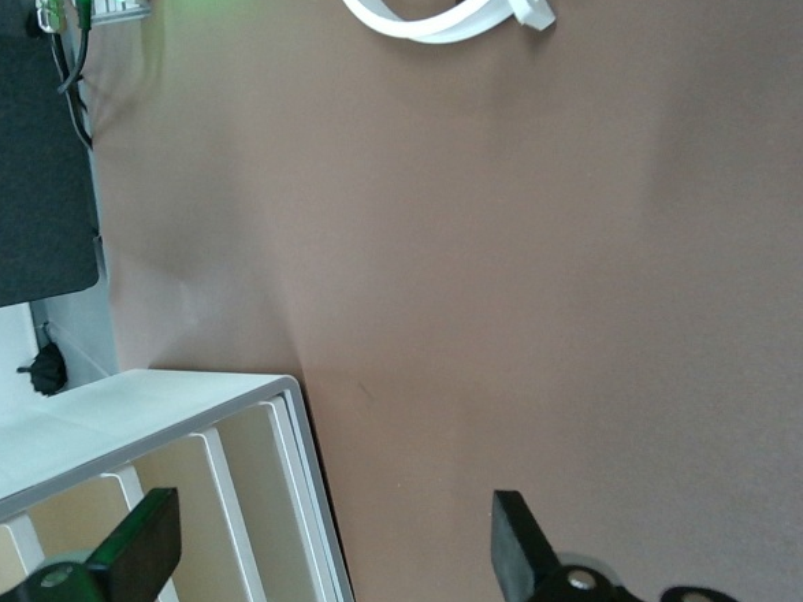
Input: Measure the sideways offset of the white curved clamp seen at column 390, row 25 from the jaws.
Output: right by 2.1 cm
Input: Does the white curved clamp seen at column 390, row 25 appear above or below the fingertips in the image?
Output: above
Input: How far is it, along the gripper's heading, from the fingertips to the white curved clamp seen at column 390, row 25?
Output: 13.5 cm
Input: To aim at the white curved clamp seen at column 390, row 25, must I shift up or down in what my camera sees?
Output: up
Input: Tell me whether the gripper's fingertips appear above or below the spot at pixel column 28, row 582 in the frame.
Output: above
